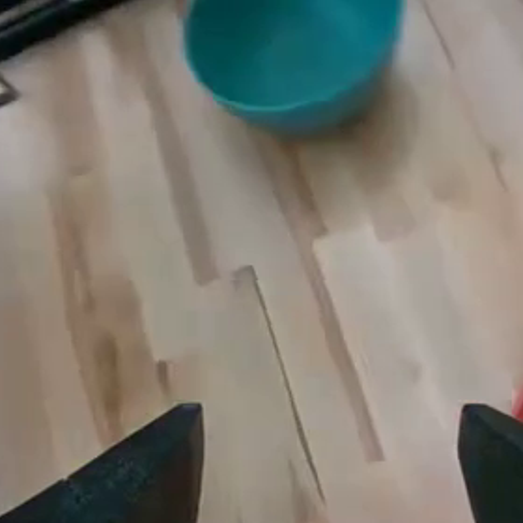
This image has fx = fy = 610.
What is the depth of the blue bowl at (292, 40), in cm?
40.7
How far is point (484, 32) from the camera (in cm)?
43.1
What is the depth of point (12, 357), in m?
0.455
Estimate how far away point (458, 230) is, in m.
0.396
